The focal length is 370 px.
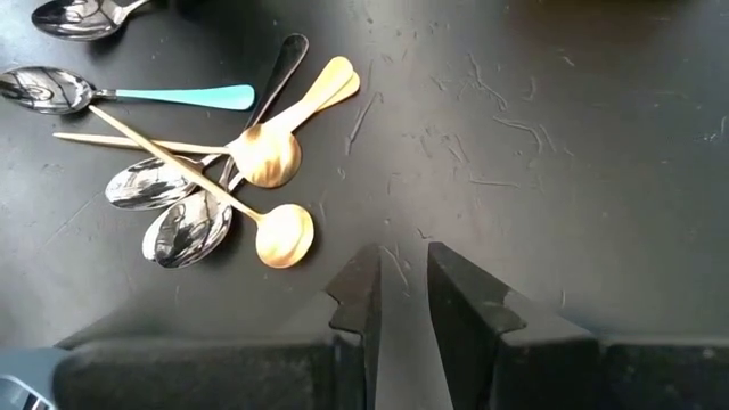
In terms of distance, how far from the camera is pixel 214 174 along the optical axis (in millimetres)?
253

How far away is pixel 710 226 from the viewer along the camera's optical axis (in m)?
0.224

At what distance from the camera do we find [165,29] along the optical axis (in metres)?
0.279

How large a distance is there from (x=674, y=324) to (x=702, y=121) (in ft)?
0.424

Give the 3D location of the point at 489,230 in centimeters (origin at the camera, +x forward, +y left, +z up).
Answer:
(23.5, -7.8, -1.7)

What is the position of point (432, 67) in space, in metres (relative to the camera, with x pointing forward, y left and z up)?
(0.255, -0.046, 0.094)

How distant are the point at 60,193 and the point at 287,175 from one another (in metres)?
0.171

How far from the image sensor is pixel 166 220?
22.8cm

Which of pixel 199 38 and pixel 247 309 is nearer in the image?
pixel 247 309

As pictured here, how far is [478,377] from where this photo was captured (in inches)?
2.70

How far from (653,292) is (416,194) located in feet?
0.503

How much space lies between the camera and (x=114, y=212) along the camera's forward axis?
10.22 inches

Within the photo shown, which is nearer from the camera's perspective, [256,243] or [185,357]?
[185,357]

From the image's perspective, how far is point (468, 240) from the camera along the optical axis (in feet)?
0.769

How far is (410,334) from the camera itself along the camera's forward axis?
0.228 meters

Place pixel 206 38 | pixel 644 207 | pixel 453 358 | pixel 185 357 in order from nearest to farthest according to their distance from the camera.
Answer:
1. pixel 185 357
2. pixel 453 358
3. pixel 644 207
4. pixel 206 38

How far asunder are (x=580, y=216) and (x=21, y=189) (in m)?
0.390

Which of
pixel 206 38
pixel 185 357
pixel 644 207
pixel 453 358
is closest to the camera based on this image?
pixel 185 357

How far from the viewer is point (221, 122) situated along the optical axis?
0.862ft

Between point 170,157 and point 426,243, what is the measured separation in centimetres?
17.7

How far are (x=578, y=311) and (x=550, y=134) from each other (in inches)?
4.40

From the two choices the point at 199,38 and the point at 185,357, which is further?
the point at 199,38

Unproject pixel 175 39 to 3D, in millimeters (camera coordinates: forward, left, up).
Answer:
(277, 143, 124)
